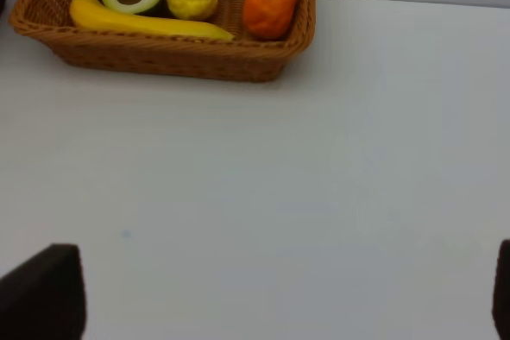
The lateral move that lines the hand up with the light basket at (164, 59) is 11.5 centimetres to the left.
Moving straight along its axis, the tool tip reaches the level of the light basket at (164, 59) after 41.5 centimetres.
